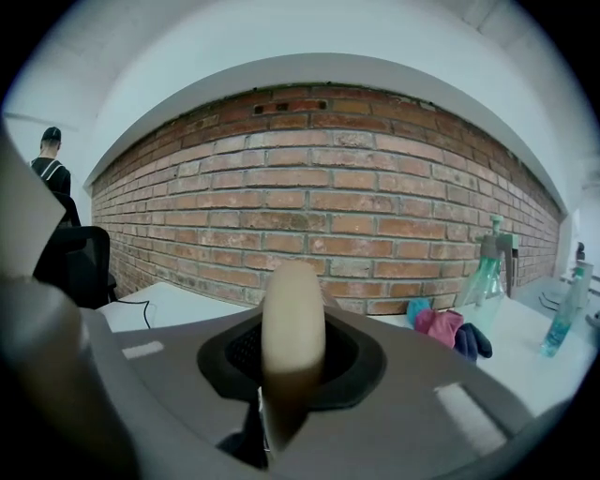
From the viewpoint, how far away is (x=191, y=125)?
0.400 meters

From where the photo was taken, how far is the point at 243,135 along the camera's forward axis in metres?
0.378

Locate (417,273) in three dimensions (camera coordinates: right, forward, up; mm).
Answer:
(357, 347, -118)

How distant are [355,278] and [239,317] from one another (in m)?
0.361

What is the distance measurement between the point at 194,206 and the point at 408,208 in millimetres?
668

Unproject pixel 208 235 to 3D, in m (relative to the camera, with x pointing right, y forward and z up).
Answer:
(-0.294, 0.421, -0.005)

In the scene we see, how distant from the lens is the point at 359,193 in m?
0.353

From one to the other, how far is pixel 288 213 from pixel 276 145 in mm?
201

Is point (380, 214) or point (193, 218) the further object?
point (193, 218)

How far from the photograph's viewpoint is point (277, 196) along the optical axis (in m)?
0.382

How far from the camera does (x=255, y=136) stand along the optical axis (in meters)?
0.374

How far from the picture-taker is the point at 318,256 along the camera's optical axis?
1.250 feet

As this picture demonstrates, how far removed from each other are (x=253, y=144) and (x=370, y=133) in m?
0.344

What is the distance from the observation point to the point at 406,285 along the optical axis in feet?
1.161

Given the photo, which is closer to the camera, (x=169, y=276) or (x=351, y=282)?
(x=351, y=282)

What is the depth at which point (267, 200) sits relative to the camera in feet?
1.266

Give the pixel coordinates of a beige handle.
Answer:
(292, 329)
